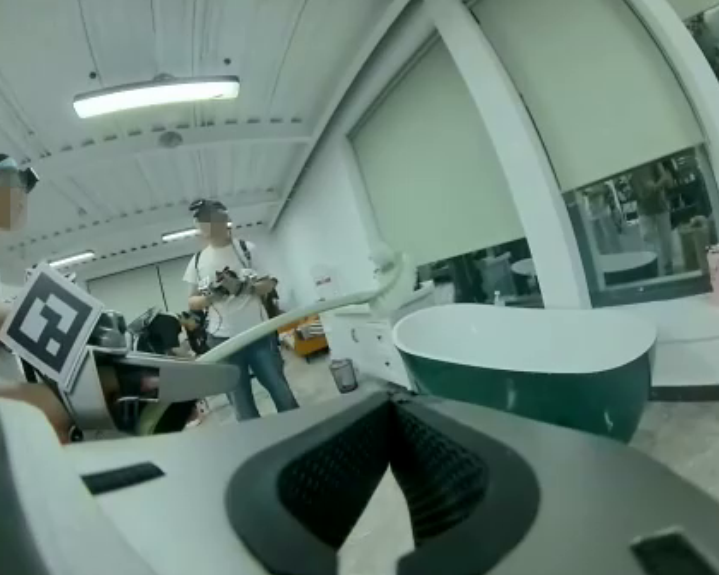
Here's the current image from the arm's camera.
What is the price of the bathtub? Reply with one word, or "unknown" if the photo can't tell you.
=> Unknown
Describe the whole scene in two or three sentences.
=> This is a wide-angle view of a bright room with a white ceiling, pale blinds over large windows, and a green and white bathtub on the right. A person in a white T-shirt and jeans stands on the left holding some equipment, with another person partly visible at the left edge. Dark, textured gripper fingers are in the foreground, and a black-and-white square marker is on the left.
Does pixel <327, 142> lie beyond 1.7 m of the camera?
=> yes
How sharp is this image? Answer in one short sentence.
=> The image is somewhat soft and grainy, without much fine detail.
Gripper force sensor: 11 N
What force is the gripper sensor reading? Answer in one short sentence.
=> The gripper force sensor reads 11 N.
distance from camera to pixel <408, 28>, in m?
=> about 1.30 m
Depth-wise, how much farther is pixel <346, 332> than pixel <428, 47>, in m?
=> about 1.05 m
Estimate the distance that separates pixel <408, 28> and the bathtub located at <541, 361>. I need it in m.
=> about 2.33 m
